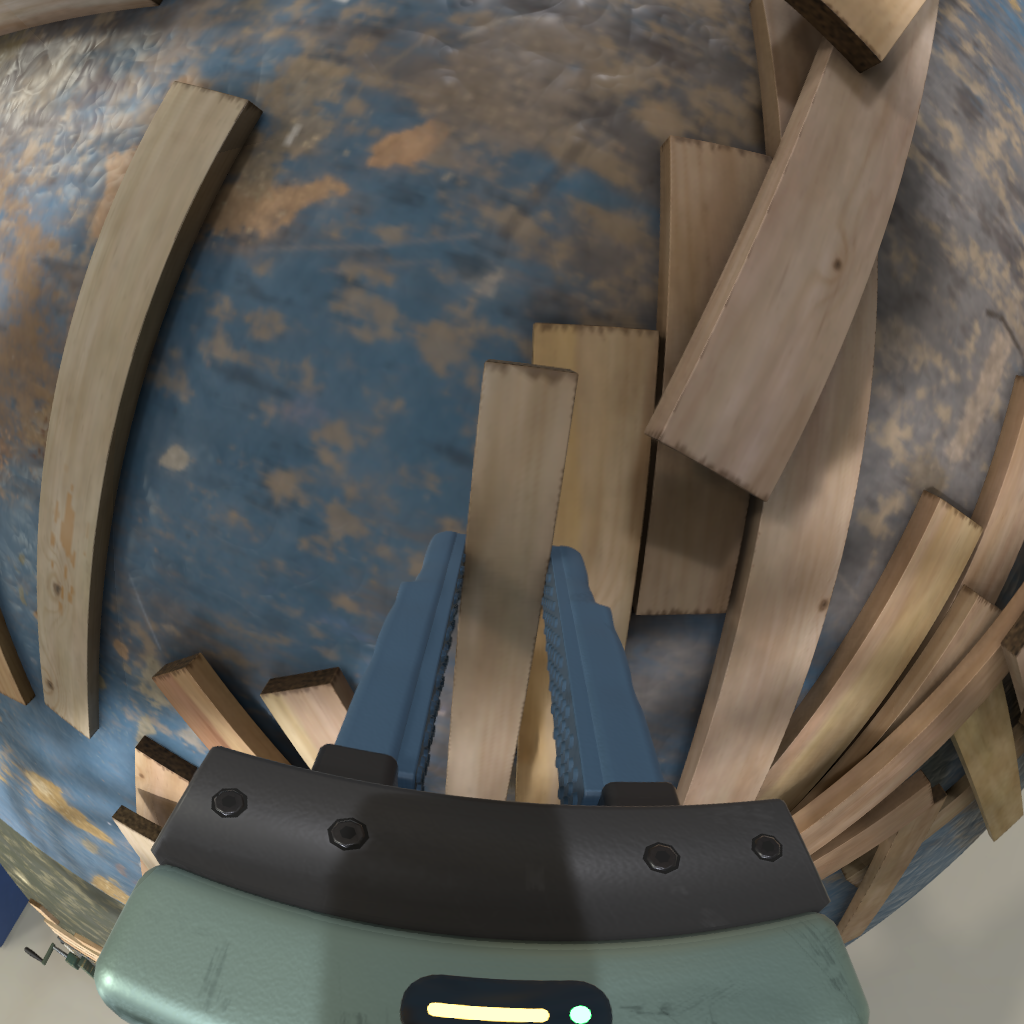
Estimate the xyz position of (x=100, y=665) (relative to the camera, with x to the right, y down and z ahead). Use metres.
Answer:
(-0.298, 0.111, 0.272)

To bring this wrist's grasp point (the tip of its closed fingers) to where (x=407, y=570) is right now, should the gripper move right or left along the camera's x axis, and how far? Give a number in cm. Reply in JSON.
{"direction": "left", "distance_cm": 4.8}

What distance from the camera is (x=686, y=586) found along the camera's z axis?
0.225m

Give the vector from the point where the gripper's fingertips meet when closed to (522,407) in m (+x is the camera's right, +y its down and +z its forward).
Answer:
(0.005, -0.045, -0.029)

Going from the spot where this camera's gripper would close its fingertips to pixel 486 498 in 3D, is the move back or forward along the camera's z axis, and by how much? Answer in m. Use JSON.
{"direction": "back", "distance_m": 0.020}

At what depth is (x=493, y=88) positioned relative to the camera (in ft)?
0.540

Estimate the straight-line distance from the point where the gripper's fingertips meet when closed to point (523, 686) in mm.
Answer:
45

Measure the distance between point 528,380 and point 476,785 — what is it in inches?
6.25

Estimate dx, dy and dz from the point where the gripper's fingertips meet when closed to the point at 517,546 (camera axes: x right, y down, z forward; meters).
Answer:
(0.004, -0.006, -0.015)

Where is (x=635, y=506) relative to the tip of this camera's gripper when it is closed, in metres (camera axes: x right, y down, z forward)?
(0.055, -0.019, 0.044)

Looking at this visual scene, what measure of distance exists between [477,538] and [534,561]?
0.019 m

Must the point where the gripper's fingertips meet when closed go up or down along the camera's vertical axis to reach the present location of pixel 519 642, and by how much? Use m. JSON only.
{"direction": "down", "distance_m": 0.026}

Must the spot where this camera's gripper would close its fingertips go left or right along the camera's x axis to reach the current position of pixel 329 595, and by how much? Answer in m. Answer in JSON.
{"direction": "left", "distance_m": 0.091}

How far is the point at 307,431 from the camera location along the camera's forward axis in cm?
21.7

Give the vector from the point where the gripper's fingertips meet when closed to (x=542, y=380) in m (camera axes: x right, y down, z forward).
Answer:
(0.011, -0.052, -0.032)

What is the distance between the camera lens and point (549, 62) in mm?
159

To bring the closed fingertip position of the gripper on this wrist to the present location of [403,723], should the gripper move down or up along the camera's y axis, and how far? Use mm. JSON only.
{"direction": "down", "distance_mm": 19}

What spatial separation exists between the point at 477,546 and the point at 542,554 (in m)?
0.020

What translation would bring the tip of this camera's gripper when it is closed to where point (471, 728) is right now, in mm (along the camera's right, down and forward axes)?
(-13, 64, 9)

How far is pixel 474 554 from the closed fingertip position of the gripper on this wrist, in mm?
18
